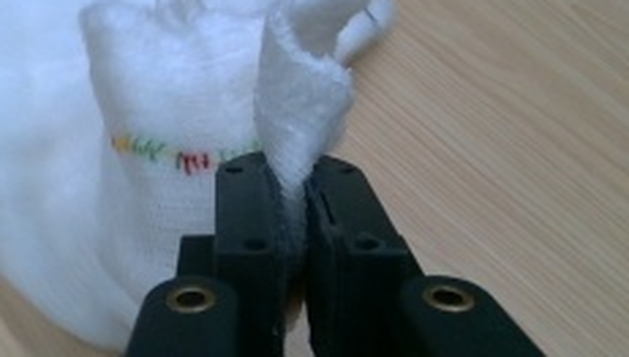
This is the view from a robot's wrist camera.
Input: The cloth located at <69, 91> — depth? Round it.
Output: Roughly 0.18m.
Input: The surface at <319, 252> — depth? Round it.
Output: Roughly 0.08m.
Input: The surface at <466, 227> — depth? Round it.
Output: Roughly 0.20m.
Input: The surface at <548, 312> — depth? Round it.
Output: Roughly 0.19m.
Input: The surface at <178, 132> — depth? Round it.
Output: Roughly 0.12m.
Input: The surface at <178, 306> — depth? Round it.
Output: Roughly 0.07m.
